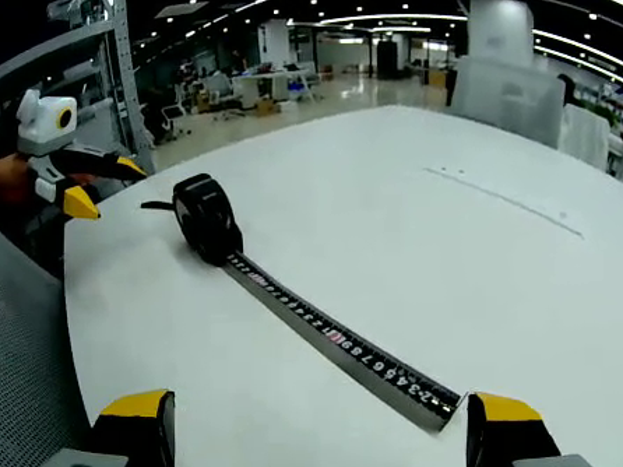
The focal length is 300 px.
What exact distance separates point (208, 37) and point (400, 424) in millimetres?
6780

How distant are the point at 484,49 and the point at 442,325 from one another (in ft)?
15.095

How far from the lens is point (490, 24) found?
9.186 feet

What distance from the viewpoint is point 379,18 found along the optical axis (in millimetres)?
4844

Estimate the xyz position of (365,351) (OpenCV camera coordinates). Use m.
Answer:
(0.038, 0.084, 0.198)

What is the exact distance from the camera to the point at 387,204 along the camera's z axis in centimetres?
36.0

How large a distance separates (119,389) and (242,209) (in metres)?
0.289

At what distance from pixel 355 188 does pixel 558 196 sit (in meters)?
0.346

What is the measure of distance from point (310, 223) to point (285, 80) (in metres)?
4.790

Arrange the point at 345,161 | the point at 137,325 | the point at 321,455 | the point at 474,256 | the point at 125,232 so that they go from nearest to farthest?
the point at 321,455 < the point at 137,325 < the point at 474,256 < the point at 125,232 < the point at 345,161

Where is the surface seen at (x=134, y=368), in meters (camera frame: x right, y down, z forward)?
(-0.148, 0.109, 0.195)

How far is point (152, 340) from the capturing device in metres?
0.217

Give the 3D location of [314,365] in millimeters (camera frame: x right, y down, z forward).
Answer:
(2, 93, 194)

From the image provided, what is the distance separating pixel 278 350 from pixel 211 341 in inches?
2.21

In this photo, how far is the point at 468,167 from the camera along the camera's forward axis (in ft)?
1.459

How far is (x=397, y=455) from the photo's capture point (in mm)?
135

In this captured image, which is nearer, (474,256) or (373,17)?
(474,256)

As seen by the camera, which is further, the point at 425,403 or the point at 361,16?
the point at 361,16

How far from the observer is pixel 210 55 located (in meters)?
5.165

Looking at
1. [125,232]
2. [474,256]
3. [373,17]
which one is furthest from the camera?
[373,17]

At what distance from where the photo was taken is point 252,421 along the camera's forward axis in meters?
0.161

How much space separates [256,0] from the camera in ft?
14.483

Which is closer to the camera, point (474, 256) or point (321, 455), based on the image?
point (321, 455)
